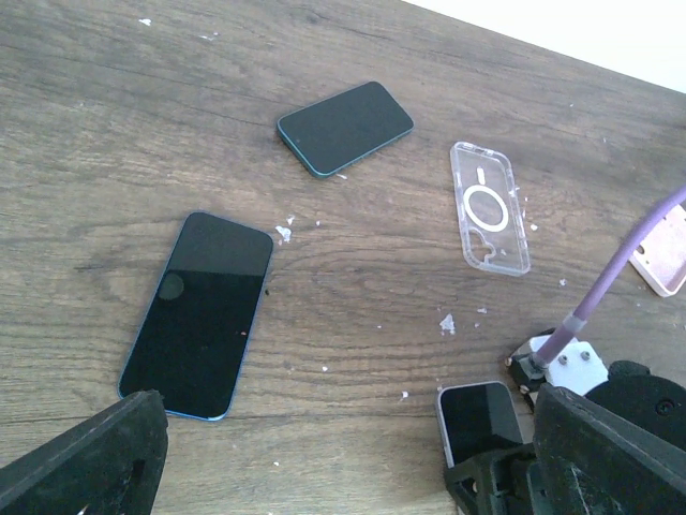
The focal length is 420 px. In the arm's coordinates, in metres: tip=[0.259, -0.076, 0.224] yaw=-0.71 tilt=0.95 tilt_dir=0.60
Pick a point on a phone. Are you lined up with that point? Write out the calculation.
Phone: at (189, 348)
Spot straight below the gripper: (241, 452)
Error right in the picture ≈ -0.043 m
Error up in the picture ≈ 0.064 m
Picture right, in the arm's axes = (cos(yaw), sin(yaw)) = (cos(-0.71), sin(-0.71)) = (0.758, -0.652)
Picture up, in the arm's axes = (-sin(yaw), cos(yaw)) = (0.652, 0.758)
Move = error right * picture right + error up * picture up = -0.043 * (0.758, -0.652) + 0.064 * (0.652, 0.758) = (0.009, 0.077) m
New position = tip + move = (0.259, -0.076) + (0.009, 0.077) = (0.268, 0.001) m
Distance to move = sqrt(0.009^2 + 0.077^2) = 0.078 m
Lined up (within 0.02 m)? 0.078 >= 0.02, so no
